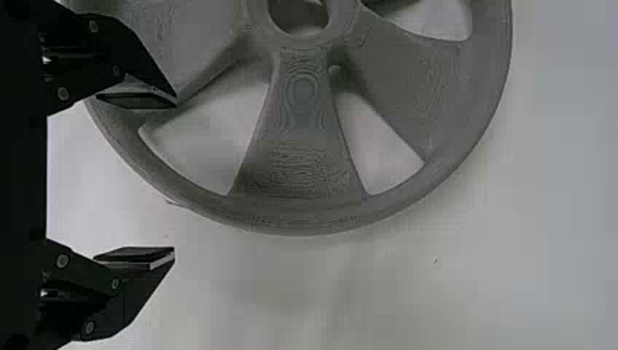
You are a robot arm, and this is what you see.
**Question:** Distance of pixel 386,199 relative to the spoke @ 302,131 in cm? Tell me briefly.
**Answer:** It comes to 7.2 centimetres.

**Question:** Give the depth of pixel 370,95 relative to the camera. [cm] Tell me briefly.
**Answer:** That's 23.1 centimetres.

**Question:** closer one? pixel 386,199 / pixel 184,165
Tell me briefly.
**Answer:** Pixel 386,199 is nearer.

